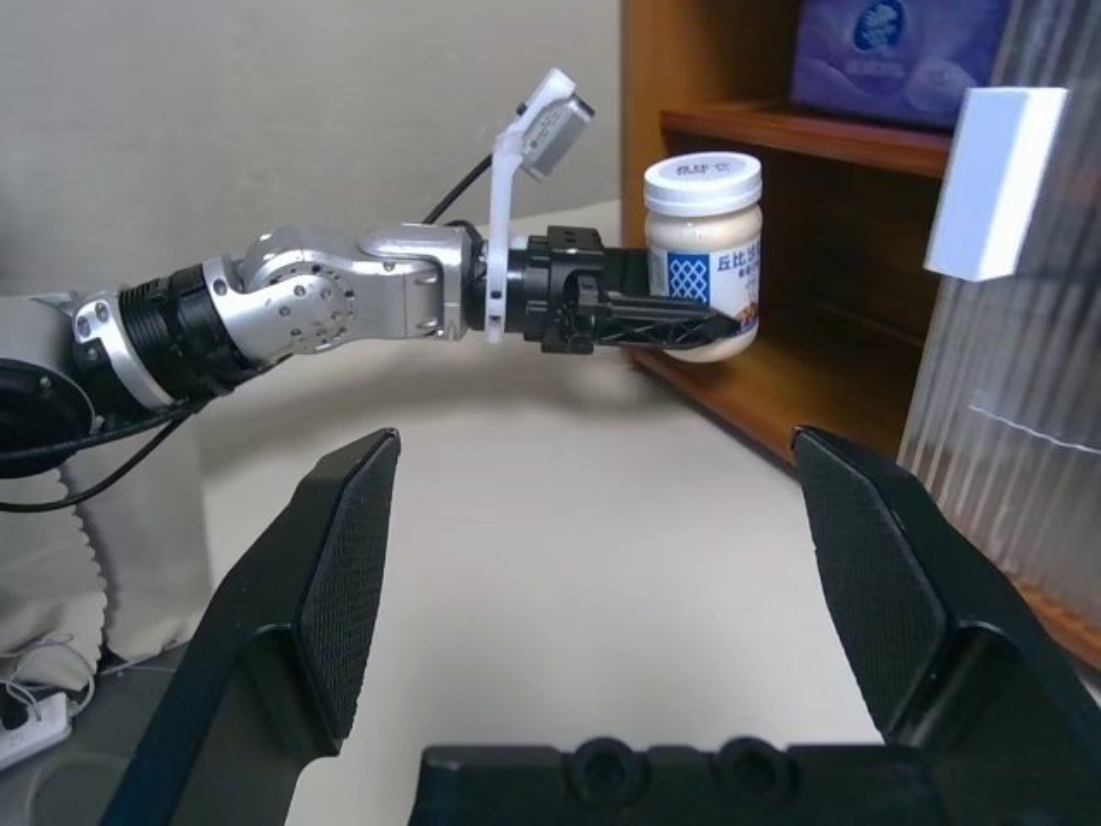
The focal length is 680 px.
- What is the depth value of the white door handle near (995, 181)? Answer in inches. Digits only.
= 8
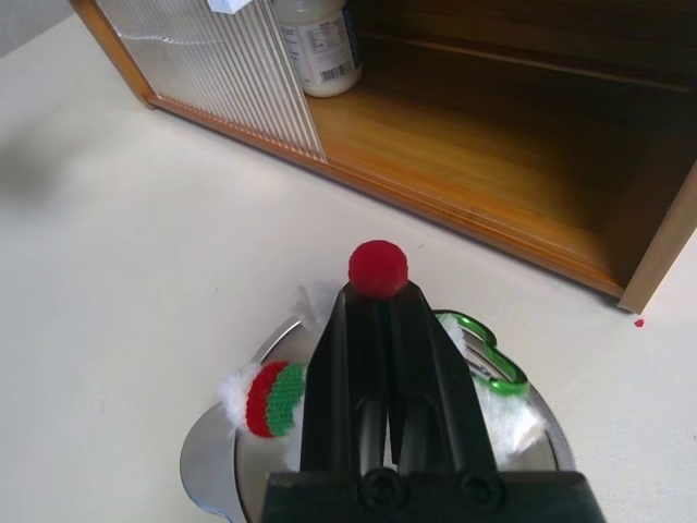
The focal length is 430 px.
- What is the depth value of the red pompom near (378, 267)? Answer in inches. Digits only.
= 4
